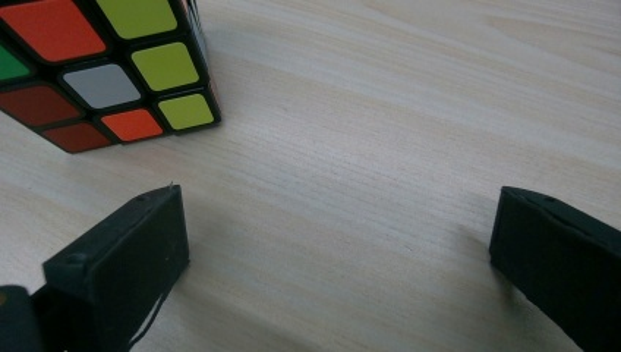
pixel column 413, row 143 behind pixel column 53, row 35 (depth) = 5 centimetres
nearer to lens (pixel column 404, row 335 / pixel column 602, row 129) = pixel column 404, row 335
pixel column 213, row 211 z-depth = 10 centimetres
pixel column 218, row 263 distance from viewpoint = 10 centimetres
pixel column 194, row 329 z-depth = 9 centimetres
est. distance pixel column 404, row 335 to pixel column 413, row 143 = 6 centimetres
